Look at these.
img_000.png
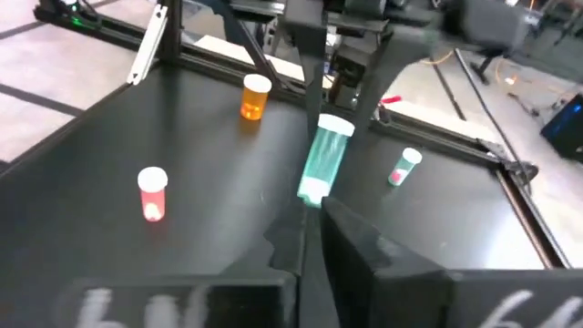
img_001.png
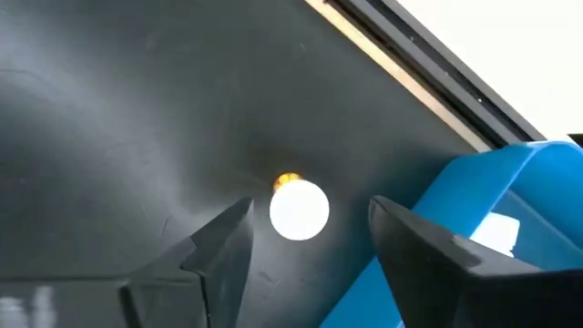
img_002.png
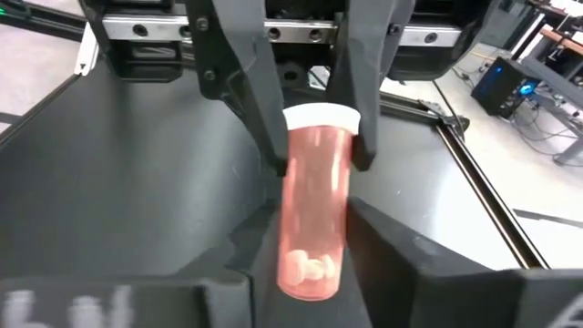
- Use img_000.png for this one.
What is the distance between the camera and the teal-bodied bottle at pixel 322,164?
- 20.0 centimeters
